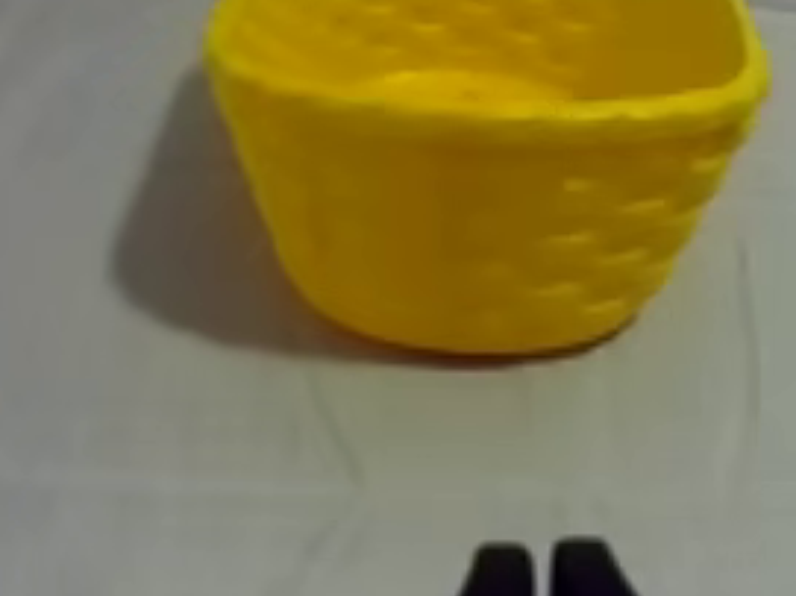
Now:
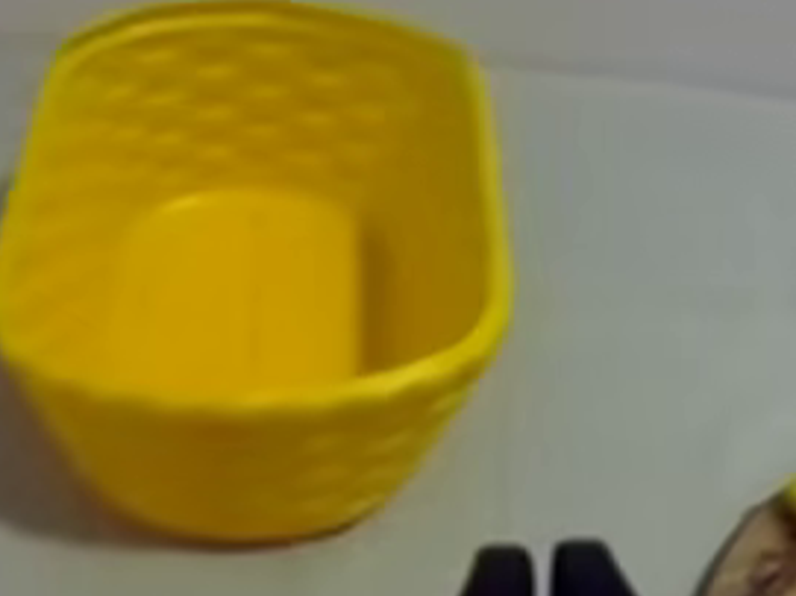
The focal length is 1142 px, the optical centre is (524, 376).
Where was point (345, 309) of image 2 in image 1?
hidden
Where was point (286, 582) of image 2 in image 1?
[515, 403]
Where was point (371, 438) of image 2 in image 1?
[626, 191]
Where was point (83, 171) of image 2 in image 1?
[297, 15]
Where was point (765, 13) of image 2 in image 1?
out of view
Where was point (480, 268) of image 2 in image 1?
[728, 52]
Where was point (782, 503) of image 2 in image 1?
out of view
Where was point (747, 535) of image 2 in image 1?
out of view
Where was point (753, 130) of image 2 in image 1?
out of view
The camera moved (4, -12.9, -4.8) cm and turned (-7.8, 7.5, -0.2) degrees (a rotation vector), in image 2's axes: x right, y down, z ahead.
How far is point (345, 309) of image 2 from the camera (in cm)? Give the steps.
Same point in image 1: hidden, so can't triangulate
Depth by eye: about 53.0 cm
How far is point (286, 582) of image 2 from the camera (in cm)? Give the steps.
Same point in image 1: (515, 403)
Lens distortion: small
Without the rotation = (515, 403) rotated by (7.8, -7.5, 0.2) degrees = (364, 246)
Shift in y = 246 - 582 = -336 px
Pixels from centre = 246 - 376 = -130 px
Depth = (focal length * move down - pixels from centre * move ahead) / shift = (1142 * (-12.9) - (-130) * (-4.8)) / (-336) = (-14731.8 - 624) / (-336) = -15355.8 / (-336) = 45.7 cm
